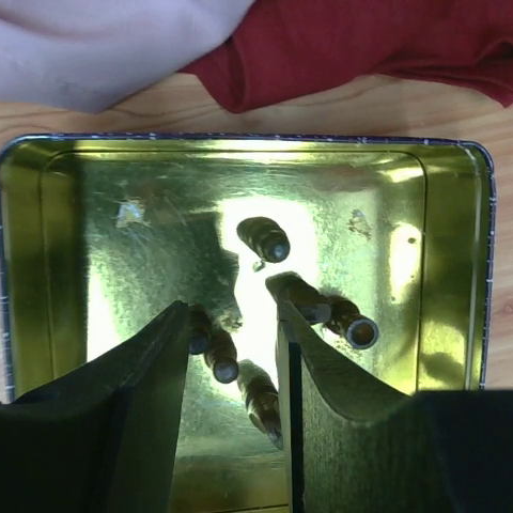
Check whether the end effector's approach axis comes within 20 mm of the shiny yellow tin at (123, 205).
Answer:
No
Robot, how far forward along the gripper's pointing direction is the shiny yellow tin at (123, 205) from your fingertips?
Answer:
Roughly 59 mm ahead of the tips.
